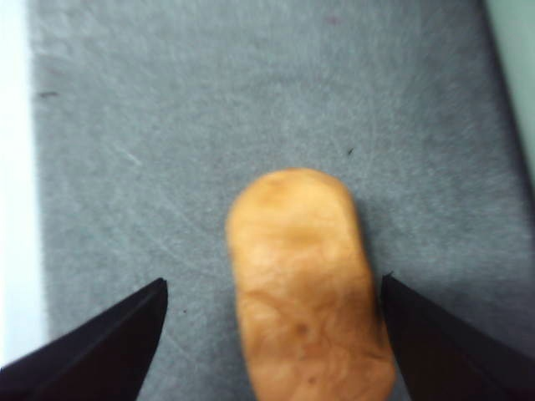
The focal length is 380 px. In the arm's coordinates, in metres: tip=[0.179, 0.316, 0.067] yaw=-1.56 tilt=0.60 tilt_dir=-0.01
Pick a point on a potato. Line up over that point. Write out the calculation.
Potato: at (314, 340)
Going straight down, the gripper lands at: (277, 289)
Offset right in the picture ≈ 0.012 m
Offset up in the picture ≈ -0.015 m
Picture right, in the arm's axes = (cos(yaw), sin(yaw)) = (cos(-1.56), sin(-1.56)) = (0.011, -1.000)
Picture up, in the arm's axes = (-sin(yaw), cos(yaw)) = (1.000, 0.011)
Move = offset right × picture right + offset up × picture up = 0.012 × (0.011, -1.000) + (-0.015) × (1.000, 0.011) = (-0.015, -0.012) m
Target = tip + move = (0.179, 0.316) + (-0.015, -0.012) = (0.164, 0.304) m
Length of the move = √((-0.015)² + (-0.012)²) = 0.019 m
Lined up to begin with (within 0.02 m)? 0.019 < 0.02, so yes
